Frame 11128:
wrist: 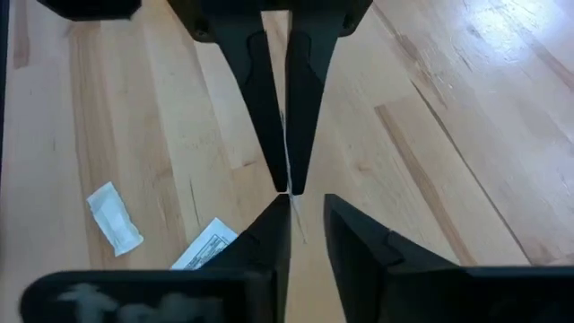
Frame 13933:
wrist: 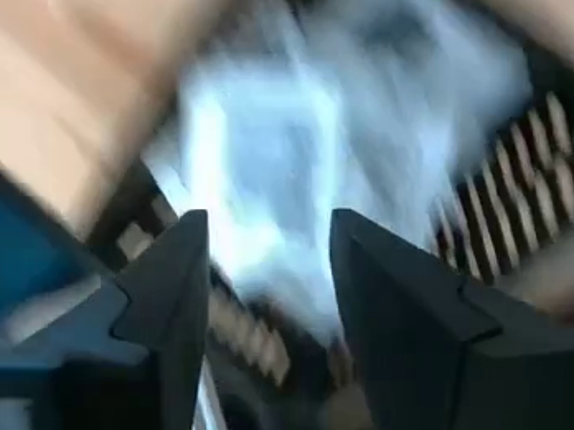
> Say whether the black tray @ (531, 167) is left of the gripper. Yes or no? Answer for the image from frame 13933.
no
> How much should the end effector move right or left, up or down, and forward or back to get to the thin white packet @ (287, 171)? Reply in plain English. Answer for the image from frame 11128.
10 mm left, 17 mm up and 1 mm back from the fingertips.
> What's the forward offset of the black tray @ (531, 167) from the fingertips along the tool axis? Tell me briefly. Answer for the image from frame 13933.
Around 53 mm forward.
